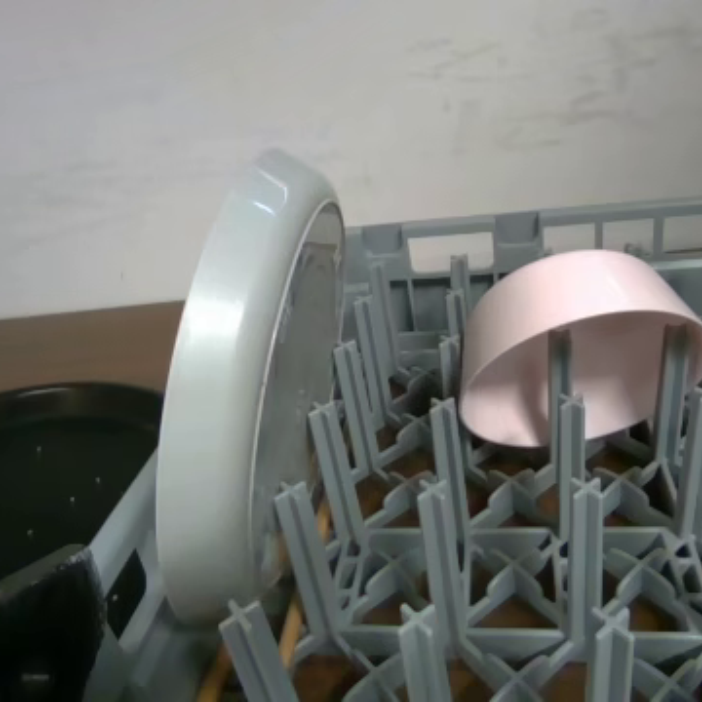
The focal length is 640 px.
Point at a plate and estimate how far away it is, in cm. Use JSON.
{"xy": [238, 390], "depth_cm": 19.0}
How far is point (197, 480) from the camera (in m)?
0.189
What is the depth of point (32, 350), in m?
0.598
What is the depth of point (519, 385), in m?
0.315
